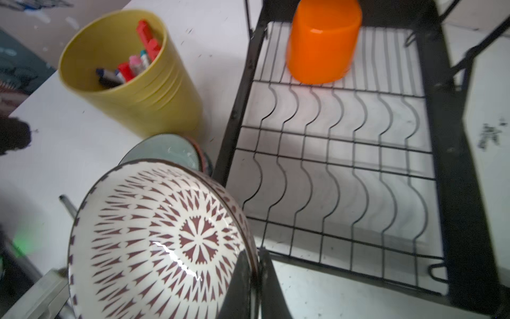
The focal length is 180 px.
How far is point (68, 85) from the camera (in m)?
0.178
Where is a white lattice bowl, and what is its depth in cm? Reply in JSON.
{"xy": [160, 233], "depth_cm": 13.5}
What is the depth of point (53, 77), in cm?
41.7
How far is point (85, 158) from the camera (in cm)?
33.0
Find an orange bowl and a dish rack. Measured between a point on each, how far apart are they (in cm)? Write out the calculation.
Orange bowl: at (326, 23), depth: about 24.4 cm
Dish rack: at (346, 167), depth: about 25.9 cm
Offset across the image: about 18.7 cm
Depth offset = 25.9 - 24.4 = 1.5 cm
Total distance = sqrt(offset across the image^2 + depth offset^2) = sqrt(18.7^2 + 1.5^2) = 18.8 cm
